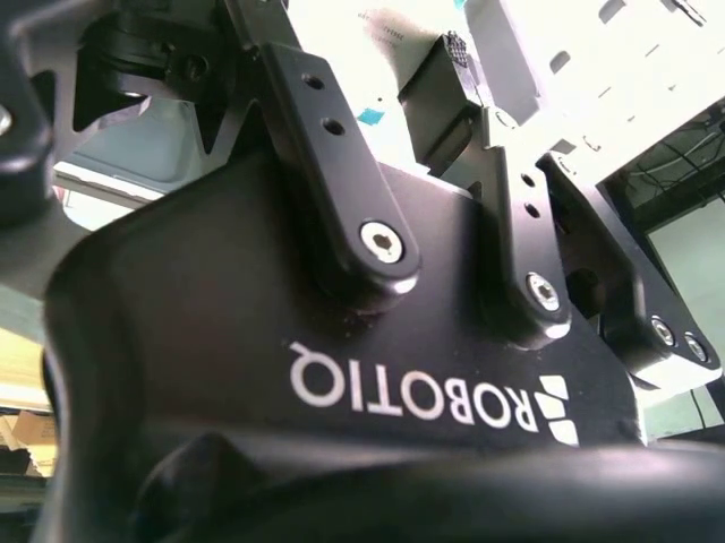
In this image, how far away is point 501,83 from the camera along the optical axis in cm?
28.9

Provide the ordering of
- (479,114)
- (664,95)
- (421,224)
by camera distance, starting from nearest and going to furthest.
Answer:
(421,224) → (479,114) → (664,95)

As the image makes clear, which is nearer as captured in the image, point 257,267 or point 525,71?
point 257,267

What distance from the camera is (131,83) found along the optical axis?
4.45 inches

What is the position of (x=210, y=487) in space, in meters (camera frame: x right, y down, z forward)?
(-0.017, 0.025, 0.052)

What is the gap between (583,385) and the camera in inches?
3.60

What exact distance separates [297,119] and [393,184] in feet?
0.085

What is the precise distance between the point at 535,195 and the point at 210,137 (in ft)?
0.287

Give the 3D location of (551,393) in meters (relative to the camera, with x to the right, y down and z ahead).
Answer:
(0.037, 0.024, 0.086)

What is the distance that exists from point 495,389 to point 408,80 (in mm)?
123

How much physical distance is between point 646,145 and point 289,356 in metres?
0.458

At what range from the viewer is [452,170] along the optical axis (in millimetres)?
139

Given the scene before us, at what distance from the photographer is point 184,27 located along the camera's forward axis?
0.353 ft

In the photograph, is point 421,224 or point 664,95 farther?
point 664,95

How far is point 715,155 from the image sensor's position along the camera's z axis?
1591mm

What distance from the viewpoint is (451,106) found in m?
0.147

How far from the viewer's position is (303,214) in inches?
3.12

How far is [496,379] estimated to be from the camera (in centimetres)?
8.1

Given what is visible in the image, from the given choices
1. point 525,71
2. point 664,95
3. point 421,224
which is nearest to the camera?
point 421,224

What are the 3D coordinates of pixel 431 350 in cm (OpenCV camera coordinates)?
(1.2, 1.4, 7.8)

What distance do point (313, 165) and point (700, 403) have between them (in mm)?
1759
